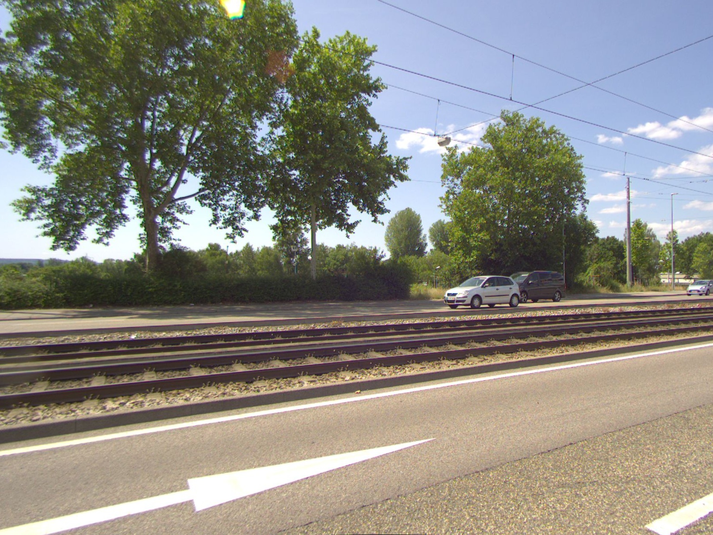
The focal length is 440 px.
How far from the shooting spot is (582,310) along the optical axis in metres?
16.8

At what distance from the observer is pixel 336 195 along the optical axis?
30.9m

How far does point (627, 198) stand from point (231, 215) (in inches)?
1715

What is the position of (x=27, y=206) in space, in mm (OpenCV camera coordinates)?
(-15276, -2727, 21553)

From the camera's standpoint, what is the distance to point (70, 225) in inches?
877

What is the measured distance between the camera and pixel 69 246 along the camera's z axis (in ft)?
73.0

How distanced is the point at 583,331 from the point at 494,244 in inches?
1084

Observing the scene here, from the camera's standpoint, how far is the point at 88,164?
23223mm

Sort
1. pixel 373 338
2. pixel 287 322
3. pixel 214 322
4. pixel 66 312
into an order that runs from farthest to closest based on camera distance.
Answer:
pixel 66 312, pixel 287 322, pixel 214 322, pixel 373 338

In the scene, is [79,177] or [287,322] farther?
[79,177]

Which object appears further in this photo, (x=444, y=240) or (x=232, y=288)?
(x=444, y=240)

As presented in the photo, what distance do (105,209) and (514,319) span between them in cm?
2003

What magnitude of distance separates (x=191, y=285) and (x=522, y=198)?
23.7 metres

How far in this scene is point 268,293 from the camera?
25.3 m

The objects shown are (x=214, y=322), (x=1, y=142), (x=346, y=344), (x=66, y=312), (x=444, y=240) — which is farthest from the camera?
(x=444, y=240)

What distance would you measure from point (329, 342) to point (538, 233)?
31323 mm

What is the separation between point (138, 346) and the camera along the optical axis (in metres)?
8.60

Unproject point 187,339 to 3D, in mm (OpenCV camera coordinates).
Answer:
(-3814, 1577, 10252)

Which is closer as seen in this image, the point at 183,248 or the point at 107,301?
the point at 107,301

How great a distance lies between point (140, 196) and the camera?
934 inches

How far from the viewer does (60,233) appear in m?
22.2

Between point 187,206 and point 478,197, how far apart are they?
2646 cm

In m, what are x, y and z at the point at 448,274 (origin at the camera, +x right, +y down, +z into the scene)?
(8.64, 0.67, 40.50)
